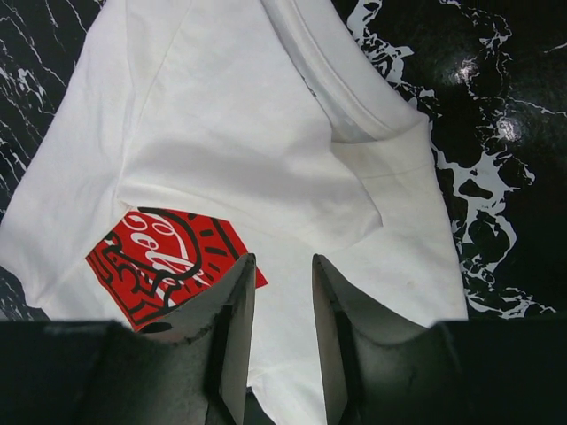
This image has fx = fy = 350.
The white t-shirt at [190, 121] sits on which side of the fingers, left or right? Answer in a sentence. Measured against the claw, the white t-shirt lies left.
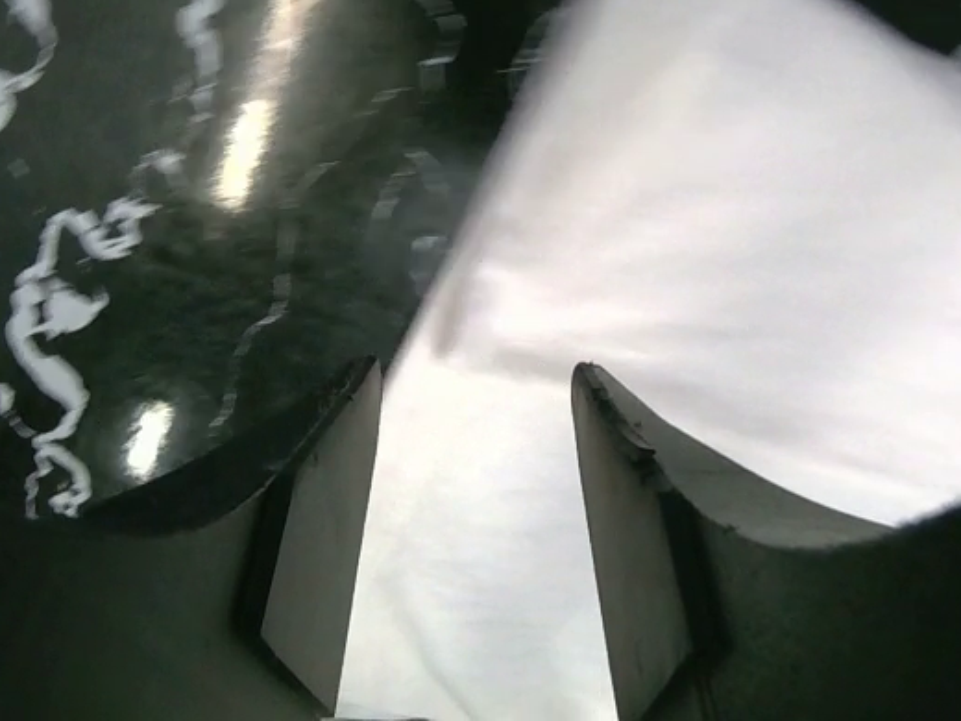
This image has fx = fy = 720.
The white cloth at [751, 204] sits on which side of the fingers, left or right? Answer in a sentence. Measured against the claw, the white cloth lies right.
